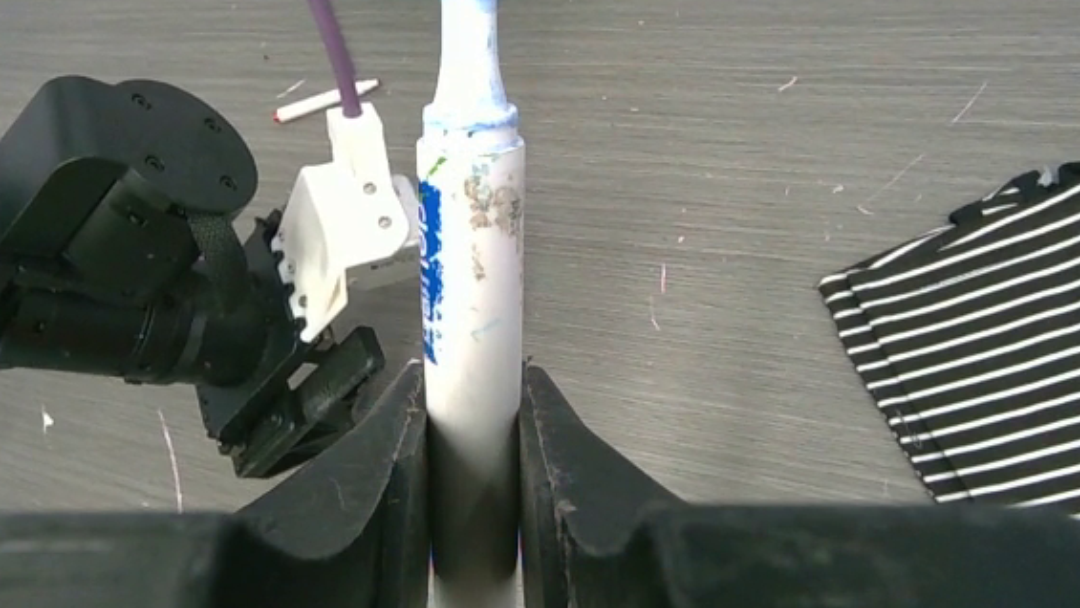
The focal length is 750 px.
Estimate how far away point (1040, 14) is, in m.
0.399
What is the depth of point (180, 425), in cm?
48.6
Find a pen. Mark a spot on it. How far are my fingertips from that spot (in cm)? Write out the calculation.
Where the fingertips would meet: pixel (469, 376), depth ≈ 14.9 cm
Pen: pixel (469, 201), depth ≈ 9.9 cm
Ahead = object depth − fingertip depth = 9.9 − 14.9 = -5.0 cm
Right of the fingertips ≈ 0.1 cm
Down from the fingertips ≈ -2.9 cm
Straight-line distance = √(ahead² + right² + down²) = √((-5.0)² + 0.1² + (-2.9)²) = 5.8 cm
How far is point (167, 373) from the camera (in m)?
0.315
